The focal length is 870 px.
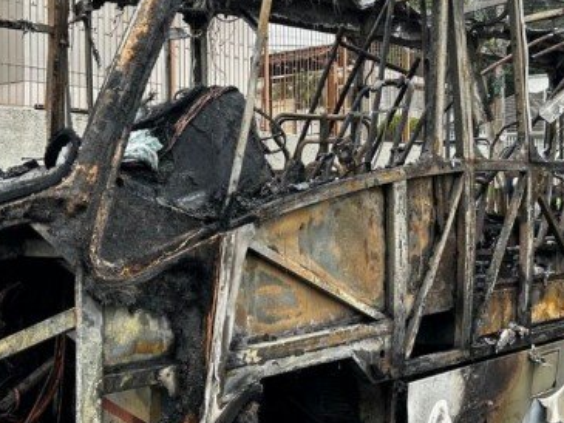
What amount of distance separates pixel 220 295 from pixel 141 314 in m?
0.25

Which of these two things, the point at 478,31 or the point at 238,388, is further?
the point at 478,31

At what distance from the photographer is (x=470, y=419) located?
3.77 metres

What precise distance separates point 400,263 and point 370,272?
156mm

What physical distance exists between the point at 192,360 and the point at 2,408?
666mm

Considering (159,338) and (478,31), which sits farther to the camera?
(478,31)

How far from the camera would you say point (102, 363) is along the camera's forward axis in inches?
101

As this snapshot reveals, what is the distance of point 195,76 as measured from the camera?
5008 mm

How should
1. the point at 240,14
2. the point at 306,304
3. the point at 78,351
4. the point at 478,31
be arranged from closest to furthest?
the point at 78,351 < the point at 306,304 < the point at 240,14 < the point at 478,31

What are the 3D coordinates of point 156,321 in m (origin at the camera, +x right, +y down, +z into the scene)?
(-0.38, 0.34, 2.72)

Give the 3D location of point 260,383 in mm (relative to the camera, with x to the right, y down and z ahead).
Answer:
(-71, 582, 2946)

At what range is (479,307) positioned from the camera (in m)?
3.90

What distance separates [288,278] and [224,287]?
37 centimetres

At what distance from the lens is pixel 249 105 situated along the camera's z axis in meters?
2.90

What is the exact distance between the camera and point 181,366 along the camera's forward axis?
275cm

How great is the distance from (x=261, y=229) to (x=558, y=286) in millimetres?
2235

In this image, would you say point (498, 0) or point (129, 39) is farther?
point (498, 0)

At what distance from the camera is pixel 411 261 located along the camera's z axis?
3.59m

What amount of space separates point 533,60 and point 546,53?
16.8 inches

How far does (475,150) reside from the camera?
384 cm

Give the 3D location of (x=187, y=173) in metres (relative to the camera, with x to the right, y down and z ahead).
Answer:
(-0.32, -0.13, 2.99)

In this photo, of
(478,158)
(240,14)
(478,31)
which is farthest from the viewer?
(478,31)

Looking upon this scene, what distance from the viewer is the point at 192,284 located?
9.10 feet
